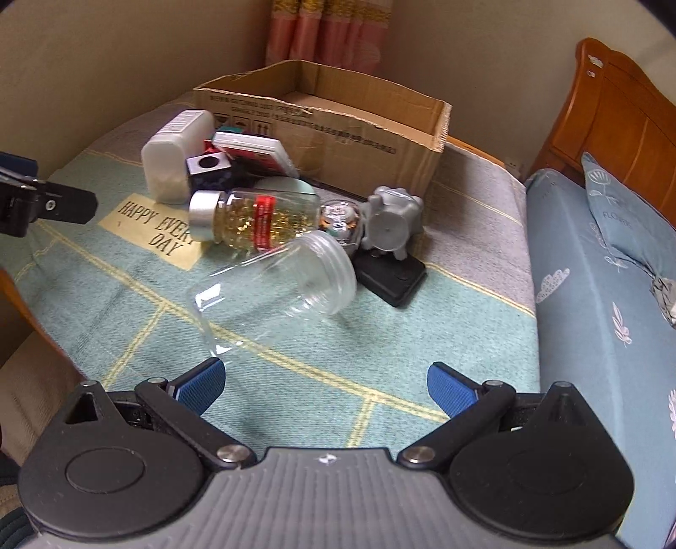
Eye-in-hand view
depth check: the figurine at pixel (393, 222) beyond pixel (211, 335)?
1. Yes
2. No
1. Yes
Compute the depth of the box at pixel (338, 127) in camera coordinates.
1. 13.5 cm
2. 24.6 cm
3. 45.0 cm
2. 24.6 cm
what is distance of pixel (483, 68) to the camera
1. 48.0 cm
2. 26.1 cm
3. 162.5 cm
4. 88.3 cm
4. 88.3 cm
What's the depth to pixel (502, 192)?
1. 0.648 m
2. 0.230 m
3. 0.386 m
3. 0.386 m
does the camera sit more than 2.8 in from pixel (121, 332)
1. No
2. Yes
2. Yes
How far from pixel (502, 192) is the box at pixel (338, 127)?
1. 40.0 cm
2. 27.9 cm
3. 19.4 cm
2. 27.9 cm
